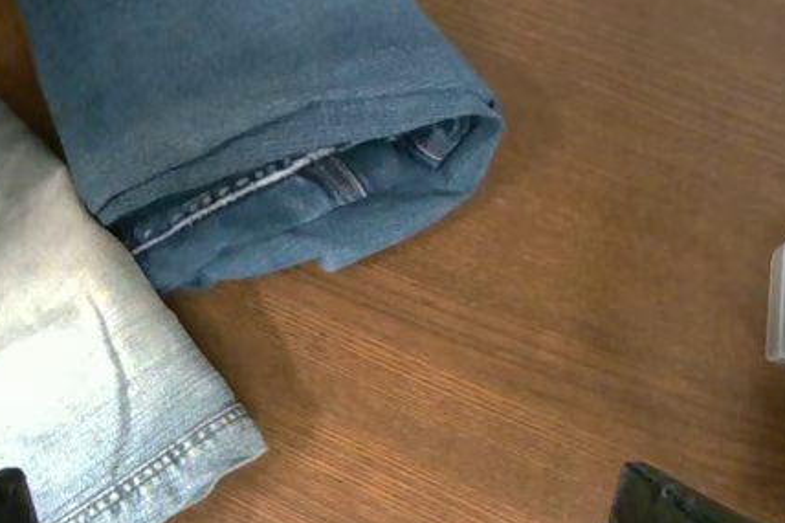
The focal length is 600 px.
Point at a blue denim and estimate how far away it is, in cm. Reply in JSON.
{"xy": [276, 111], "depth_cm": 25.2}
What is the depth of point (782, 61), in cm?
33.2
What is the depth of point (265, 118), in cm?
25.2
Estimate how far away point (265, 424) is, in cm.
27.5
